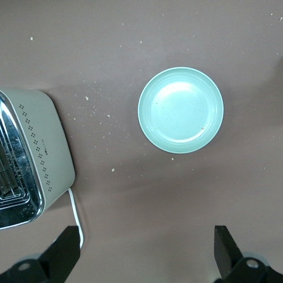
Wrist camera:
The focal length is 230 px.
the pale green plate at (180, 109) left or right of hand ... Right.
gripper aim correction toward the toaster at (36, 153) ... 21 cm to the left and 2 cm up.
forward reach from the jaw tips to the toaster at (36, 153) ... 24 cm.
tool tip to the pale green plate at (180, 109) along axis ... 39 cm.
